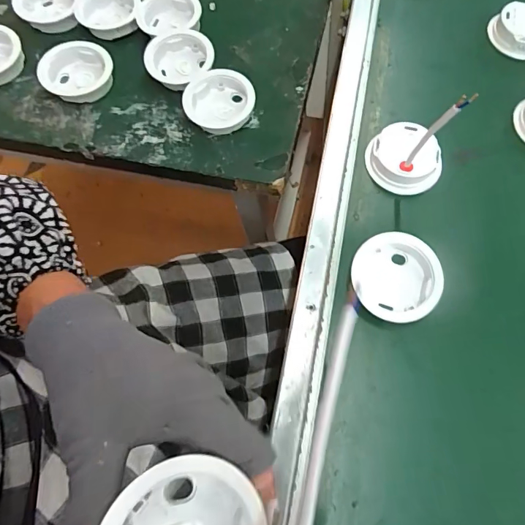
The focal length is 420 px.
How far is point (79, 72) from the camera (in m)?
0.441
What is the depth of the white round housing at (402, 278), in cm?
34.6
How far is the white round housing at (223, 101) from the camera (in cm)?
44.3
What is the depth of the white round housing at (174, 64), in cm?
46.4
